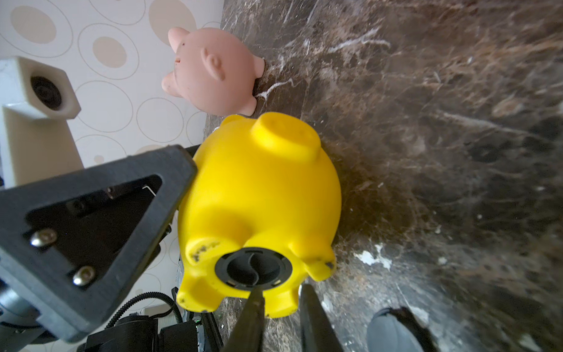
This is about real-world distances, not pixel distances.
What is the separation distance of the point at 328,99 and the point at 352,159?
2.24 inches

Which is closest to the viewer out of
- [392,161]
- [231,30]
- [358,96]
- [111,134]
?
[392,161]

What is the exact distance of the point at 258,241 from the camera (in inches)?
3.95

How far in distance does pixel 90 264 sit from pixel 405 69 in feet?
0.62

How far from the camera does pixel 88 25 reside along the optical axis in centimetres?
43.9

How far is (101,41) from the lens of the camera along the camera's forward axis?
0.45 metres

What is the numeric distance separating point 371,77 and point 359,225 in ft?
0.31

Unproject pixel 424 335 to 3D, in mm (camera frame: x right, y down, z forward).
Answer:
(71, 74, 102)

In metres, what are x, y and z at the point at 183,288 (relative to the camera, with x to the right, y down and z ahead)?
(-0.051, 0.055, 0.108)

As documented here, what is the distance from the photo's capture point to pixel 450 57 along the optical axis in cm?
10.5

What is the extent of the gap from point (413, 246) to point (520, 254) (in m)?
0.04

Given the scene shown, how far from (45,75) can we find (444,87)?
23.7 centimetres

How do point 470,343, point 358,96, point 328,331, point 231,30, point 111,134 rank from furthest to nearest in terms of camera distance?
point 111,134
point 231,30
point 358,96
point 470,343
point 328,331

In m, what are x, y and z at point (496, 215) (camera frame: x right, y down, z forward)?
(0.090, 0.016, 0.086)

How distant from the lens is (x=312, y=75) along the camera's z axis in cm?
19.6

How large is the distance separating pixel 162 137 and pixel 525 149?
24.28 inches

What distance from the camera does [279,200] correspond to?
0.10 metres

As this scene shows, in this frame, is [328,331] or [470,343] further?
[470,343]

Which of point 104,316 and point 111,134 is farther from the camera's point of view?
point 111,134

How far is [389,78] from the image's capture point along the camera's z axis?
13.2 cm

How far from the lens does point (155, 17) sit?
19.36 inches

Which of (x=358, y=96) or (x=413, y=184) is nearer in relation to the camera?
(x=413, y=184)

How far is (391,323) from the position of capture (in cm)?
10.8
